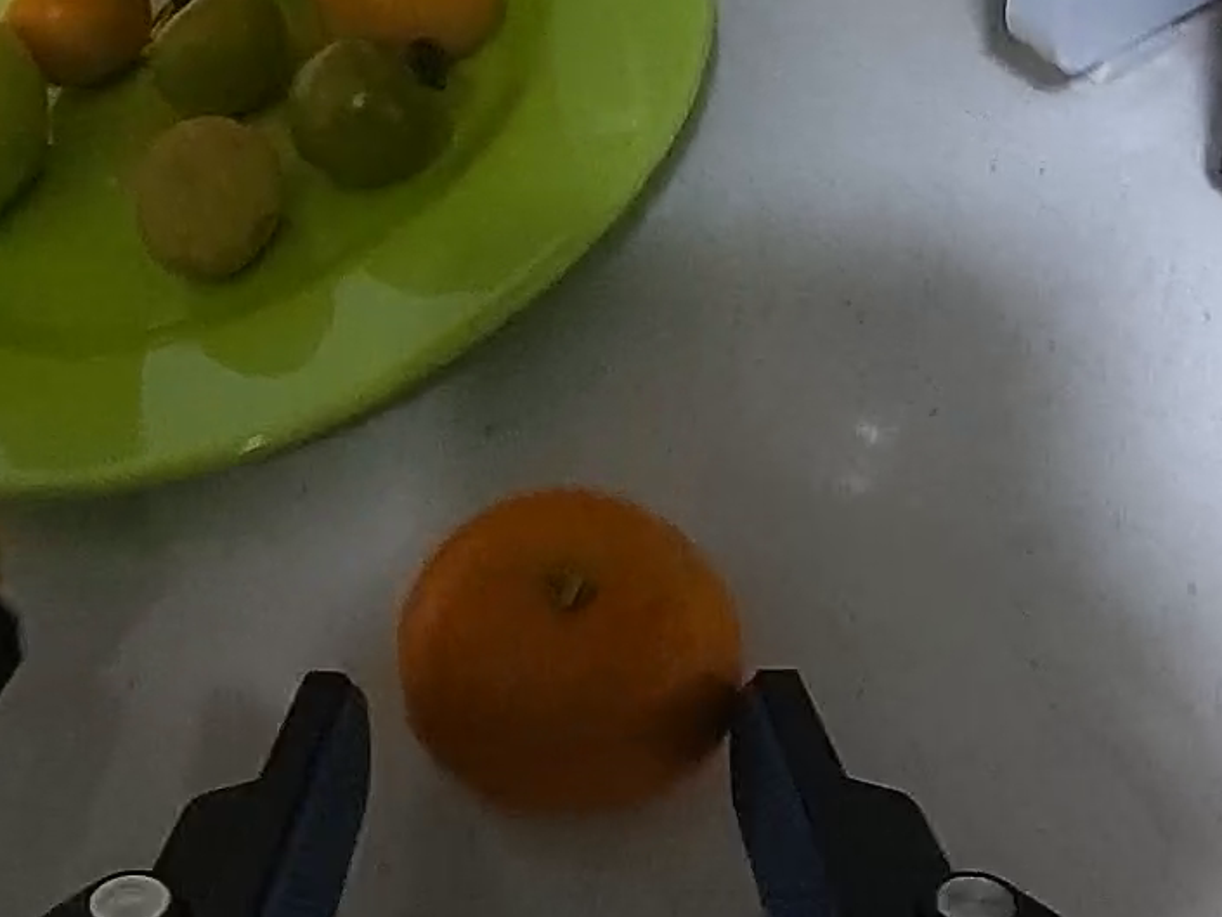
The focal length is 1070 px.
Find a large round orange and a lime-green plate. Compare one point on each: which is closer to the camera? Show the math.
Large round orange: pixel (567, 638), depth ≈ 11.5 cm
Lime-green plate: pixel (28, 356), depth ≈ 18.1 cm
Depths: 11.5 < 18.1
Closer to the camera: large round orange
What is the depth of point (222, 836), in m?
0.087
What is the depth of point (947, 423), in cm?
16.1
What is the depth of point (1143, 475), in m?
0.151
